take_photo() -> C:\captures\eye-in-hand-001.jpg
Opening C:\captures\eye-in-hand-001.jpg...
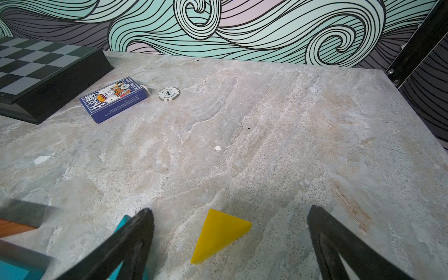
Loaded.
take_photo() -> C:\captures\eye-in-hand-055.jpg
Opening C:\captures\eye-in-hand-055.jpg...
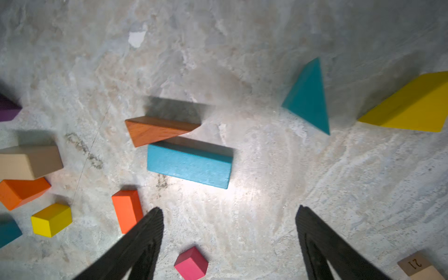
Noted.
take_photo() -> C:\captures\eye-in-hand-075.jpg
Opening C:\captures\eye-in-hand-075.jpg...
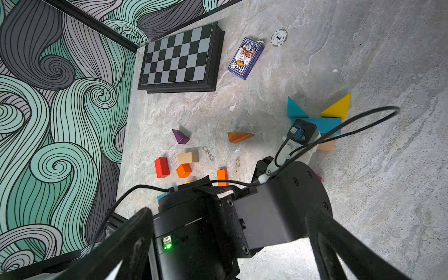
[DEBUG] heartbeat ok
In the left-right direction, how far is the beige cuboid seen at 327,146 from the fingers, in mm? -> right 195
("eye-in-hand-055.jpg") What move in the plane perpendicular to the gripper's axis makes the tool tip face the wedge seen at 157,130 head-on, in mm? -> left 67; up 29
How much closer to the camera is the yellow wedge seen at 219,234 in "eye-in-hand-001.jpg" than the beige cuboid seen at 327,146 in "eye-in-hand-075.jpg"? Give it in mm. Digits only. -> 168
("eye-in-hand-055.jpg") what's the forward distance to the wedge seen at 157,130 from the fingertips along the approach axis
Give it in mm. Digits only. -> 71
